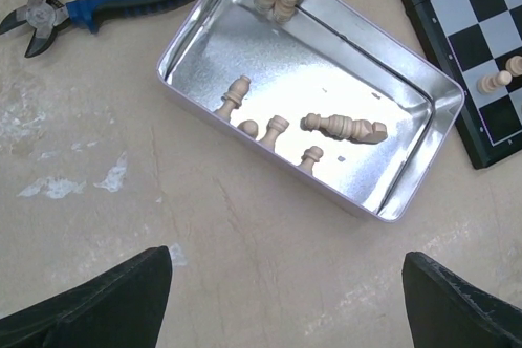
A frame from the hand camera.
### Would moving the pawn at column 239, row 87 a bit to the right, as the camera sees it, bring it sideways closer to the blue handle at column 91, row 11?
no

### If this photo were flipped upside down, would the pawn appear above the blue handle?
yes

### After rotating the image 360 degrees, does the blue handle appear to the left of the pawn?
yes

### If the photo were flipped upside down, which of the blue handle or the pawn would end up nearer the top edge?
the pawn

